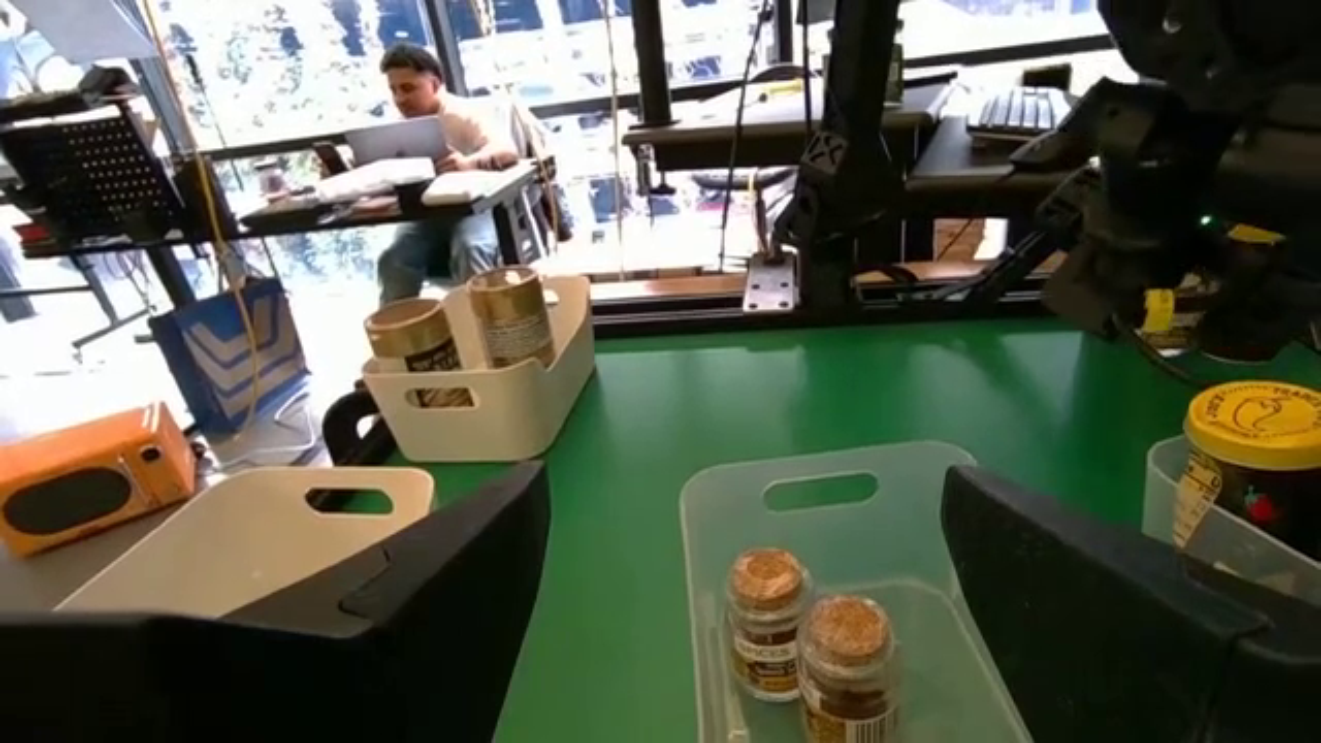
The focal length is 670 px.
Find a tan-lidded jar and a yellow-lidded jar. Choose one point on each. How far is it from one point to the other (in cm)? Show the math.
Tan-lidded jar: at (768, 589), depth ≈ 27.5 cm
Yellow-lidded jar: at (1253, 420), depth ≈ 26.3 cm
Gap in the image plane ≈ 20.4 cm
Depth gap = 27.5 − 26.3 = 1.2 cm
Total distance = √(gap in the image plane² + depth gap²) = √(20.4² + 1.2²) = 20.4 cm
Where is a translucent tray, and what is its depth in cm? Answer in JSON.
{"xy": [870, 543], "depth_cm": 34.3}
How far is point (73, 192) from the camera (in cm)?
201.2
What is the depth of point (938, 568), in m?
0.340
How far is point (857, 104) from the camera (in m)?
0.566
